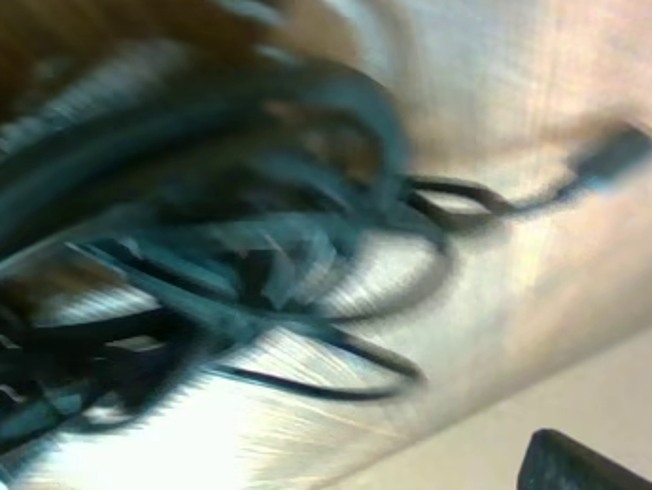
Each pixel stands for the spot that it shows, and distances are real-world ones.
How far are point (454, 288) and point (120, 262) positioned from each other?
0.20m

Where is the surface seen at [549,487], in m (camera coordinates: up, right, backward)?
(-0.035, 0.032, -0.094)

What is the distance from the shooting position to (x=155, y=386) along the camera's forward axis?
127 millimetres

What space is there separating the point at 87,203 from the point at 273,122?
1.25 inches

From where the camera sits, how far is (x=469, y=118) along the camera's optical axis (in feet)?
0.49

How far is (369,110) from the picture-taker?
11.8 centimetres

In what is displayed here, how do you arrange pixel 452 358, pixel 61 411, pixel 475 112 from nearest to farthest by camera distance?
pixel 61 411, pixel 475 112, pixel 452 358

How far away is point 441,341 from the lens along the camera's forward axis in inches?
13.94

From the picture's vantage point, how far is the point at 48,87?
8.2 cm

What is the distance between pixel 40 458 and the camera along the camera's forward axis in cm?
21.8

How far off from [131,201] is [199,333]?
4.7 cm

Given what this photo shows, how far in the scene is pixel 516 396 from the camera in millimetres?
845

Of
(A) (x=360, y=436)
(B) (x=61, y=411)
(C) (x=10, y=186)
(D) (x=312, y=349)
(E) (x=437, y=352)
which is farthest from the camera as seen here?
(A) (x=360, y=436)

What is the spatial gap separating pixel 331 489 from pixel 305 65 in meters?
0.82

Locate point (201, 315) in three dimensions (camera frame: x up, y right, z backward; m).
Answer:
(-0.013, -0.023, -0.111)

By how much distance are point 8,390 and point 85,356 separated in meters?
0.02

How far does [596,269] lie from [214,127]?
13.22 inches

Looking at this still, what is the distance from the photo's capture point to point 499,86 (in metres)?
0.14

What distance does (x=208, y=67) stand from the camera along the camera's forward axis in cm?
9.4

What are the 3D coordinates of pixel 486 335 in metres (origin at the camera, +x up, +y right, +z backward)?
(-0.056, 0.097, -0.398)

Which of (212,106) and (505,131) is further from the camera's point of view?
(505,131)

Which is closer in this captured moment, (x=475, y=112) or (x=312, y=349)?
(x=475, y=112)

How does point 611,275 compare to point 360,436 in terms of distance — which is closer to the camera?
point 611,275
